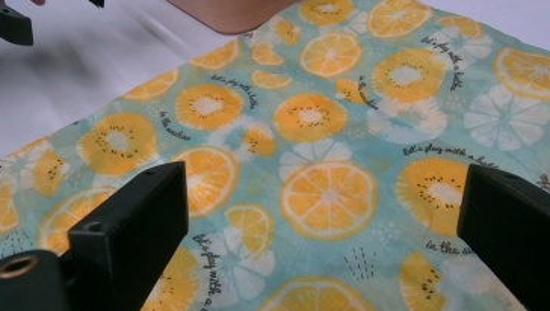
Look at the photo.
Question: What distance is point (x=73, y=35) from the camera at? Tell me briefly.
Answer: Looks like 14.4 inches.

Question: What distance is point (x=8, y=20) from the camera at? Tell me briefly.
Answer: Looks like 8.6 inches.

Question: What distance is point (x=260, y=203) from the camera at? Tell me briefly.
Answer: Looks like 7.0 inches.

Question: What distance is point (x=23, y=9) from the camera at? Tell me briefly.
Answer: Looks like 17.2 inches.

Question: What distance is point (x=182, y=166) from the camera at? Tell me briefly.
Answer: Looks like 3.7 inches.

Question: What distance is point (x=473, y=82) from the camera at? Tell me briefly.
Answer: Looks like 8.1 inches.

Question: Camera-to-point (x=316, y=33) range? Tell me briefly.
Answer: 10.7 inches or so.

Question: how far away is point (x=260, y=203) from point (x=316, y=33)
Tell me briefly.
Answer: I get 6.5 inches.

